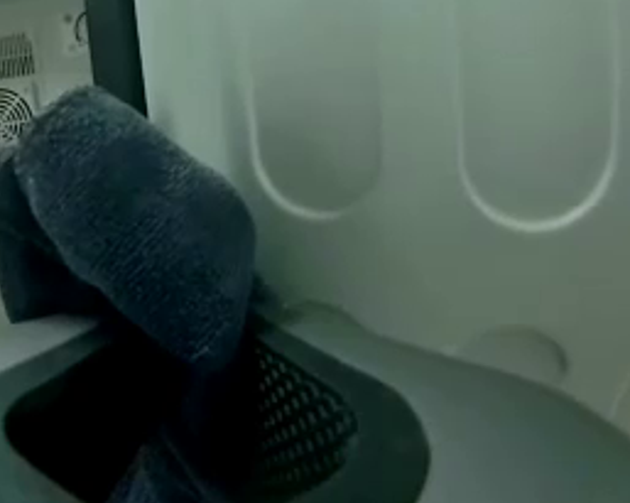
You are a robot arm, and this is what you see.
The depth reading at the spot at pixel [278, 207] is twelve centimetres.
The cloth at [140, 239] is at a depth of eight centimetres.
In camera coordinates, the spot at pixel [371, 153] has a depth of eleven centimetres.
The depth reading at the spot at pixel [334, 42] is nine centimetres.
